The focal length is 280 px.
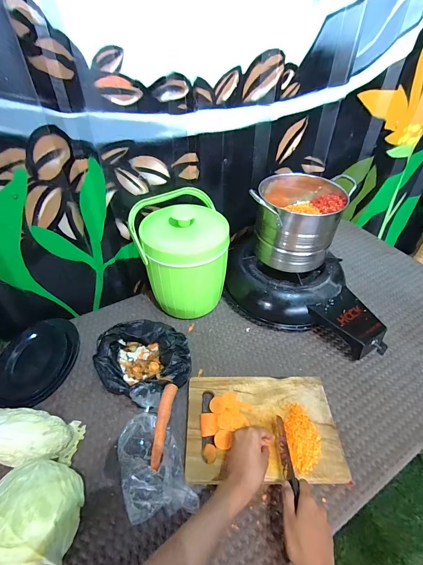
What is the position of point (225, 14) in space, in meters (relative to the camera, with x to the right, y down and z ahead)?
(0.032, -0.616, 0.649)

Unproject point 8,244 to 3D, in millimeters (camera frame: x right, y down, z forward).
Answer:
(-453, -84, 630)

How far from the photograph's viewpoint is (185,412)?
59.7 centimetres

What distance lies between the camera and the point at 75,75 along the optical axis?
52.6cm

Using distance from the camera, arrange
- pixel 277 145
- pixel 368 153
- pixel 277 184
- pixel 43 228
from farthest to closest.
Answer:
pixel 368 153
pixel 277 145
pixel 277 184
pixel 43 228

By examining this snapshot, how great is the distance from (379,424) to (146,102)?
85.3cm

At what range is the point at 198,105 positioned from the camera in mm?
668

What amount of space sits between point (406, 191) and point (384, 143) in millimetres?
417

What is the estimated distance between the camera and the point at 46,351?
0.681m

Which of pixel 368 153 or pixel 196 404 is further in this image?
pixel 368 153

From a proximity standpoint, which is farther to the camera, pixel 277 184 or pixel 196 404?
pixel 277 184

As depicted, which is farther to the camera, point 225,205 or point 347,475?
point 225,205

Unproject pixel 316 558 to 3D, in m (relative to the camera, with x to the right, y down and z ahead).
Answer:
(0.135, 0.356, 0.364)

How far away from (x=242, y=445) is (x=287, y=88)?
853 millimetres

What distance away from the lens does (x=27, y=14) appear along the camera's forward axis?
0.451m

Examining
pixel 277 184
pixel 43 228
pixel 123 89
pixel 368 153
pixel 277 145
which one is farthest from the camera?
pixel 368 153

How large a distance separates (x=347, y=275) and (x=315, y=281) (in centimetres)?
23.3

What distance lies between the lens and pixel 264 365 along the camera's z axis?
0.684 m

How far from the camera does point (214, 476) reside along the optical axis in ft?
1.657

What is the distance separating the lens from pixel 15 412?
51.8 centimetres

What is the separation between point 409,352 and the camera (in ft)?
2.397

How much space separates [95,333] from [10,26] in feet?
2.032

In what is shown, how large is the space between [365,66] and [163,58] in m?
0.618
